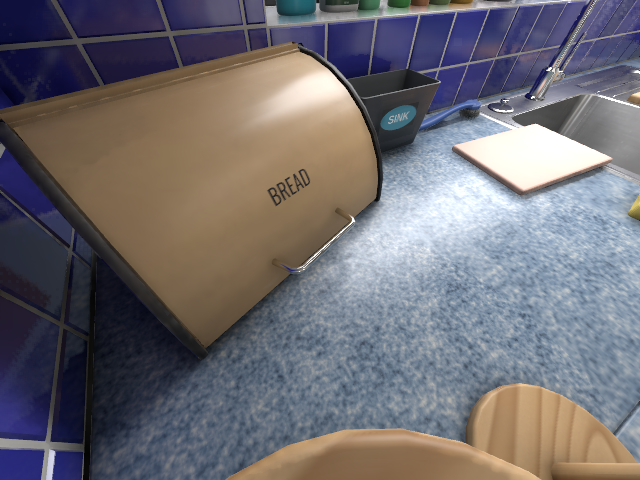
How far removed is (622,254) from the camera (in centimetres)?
37.5

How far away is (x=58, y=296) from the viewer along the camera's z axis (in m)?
0.263

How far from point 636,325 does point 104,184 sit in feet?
1.912

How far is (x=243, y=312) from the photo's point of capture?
293 millimetres

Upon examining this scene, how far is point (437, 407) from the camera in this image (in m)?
0.246

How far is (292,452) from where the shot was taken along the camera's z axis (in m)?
0.095

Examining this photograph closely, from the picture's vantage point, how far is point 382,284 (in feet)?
1.105

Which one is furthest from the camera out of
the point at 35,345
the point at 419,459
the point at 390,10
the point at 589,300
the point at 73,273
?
the point at 390,10

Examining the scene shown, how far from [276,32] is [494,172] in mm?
468

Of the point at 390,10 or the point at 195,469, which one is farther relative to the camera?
the point at 390,10

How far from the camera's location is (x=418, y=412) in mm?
243

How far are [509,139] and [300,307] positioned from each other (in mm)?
614

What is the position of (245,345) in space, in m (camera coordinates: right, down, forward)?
(-0.084, 0.119, 0.282)

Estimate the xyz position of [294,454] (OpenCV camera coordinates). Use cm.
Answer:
(-1.0, 8.1, 9.4)

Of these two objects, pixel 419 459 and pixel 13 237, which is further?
pixel 13 237

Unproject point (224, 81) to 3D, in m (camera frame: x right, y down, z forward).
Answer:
(-0.111, -0.184, 0.292)

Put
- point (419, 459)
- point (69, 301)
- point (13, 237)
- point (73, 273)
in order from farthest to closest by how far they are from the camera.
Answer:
point (73, 273) > point (69, 301) > point (13, 237) > point (419, 459)

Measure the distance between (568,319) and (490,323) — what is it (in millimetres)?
99

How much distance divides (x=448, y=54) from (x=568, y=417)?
0.717 meters

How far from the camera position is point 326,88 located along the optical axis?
0.343 m

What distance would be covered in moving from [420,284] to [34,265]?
428 mm

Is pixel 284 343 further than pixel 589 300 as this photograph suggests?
No

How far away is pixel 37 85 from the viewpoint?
32.0cm
